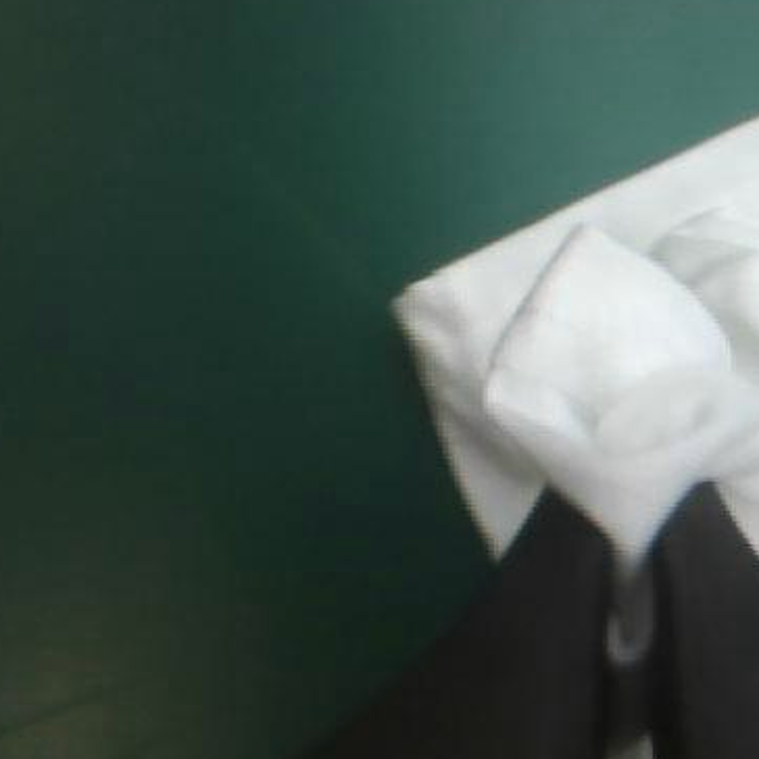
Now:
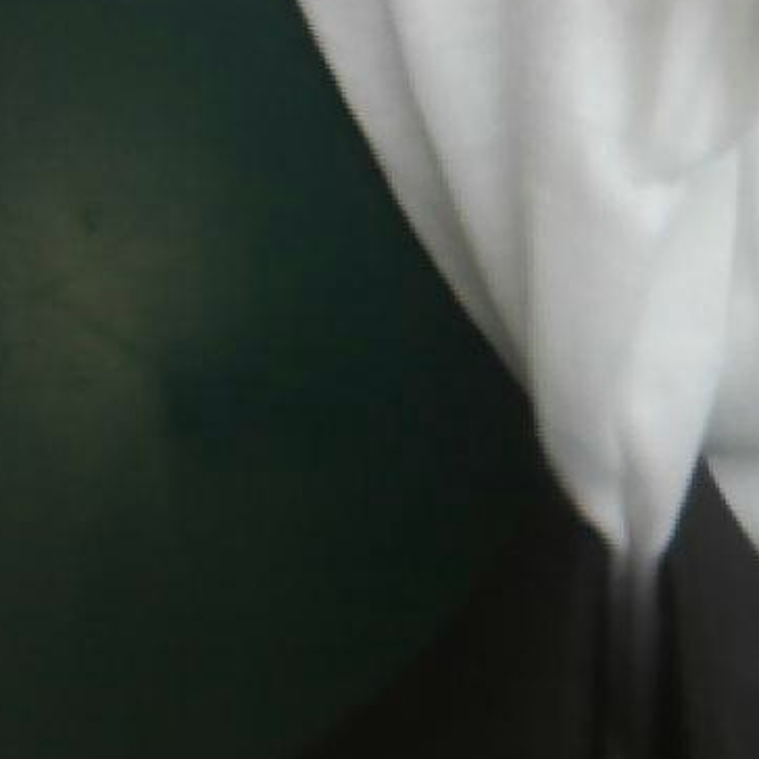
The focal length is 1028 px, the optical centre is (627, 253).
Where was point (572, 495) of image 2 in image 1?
on the gripper
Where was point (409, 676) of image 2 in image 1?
on the gripper
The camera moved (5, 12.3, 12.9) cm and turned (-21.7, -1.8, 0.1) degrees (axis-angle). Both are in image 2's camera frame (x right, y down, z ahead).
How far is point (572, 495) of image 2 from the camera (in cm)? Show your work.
Match in image 1: it moves with the camera, so can't triangulate
Depth by eye ≈ 10.2 cm
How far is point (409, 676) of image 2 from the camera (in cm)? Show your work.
Match in image 1: it moves with the camera, so can't triangulate
Depth by eye ≈ 7.3 cm
